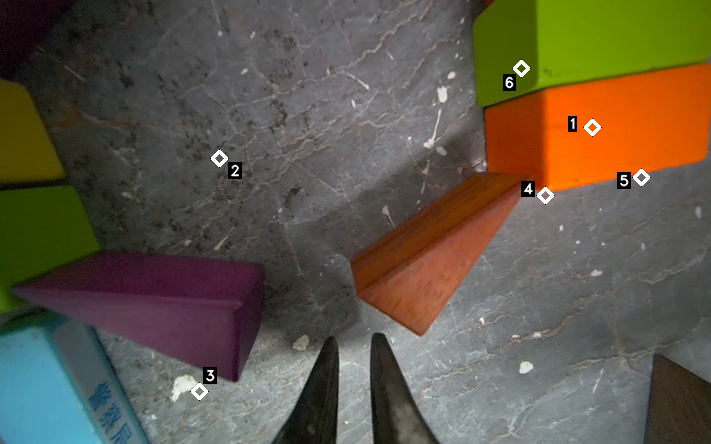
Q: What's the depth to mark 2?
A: In this image, the depth of mark 2 is roughly 9.1 cm.
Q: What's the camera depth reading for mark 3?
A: The depth of mark 3 is 10.5 cm.
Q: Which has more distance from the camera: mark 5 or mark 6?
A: Of mark 6 and mark 5, the one farther from the camera is mark 5.
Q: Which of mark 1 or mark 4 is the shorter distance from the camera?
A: Looking at mark 1 and mark 4, the camera sits closer to mark 1.
